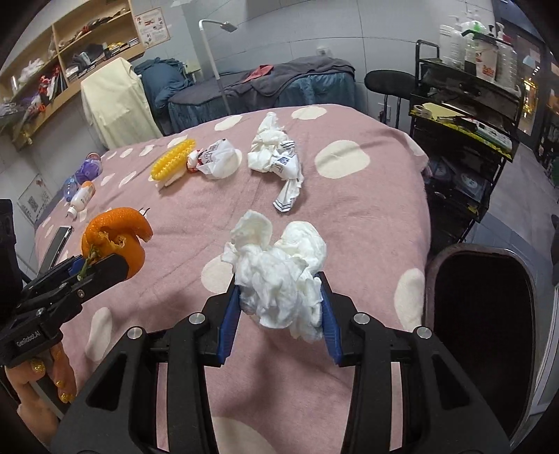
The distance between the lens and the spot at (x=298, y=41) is 1.06 m.
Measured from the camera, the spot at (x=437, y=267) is 0.19 m away.
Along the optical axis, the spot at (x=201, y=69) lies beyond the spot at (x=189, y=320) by 2.11 m.
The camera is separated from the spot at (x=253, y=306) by 0.10 m.
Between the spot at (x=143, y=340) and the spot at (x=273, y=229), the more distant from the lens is the spot at (x=273, y=229).
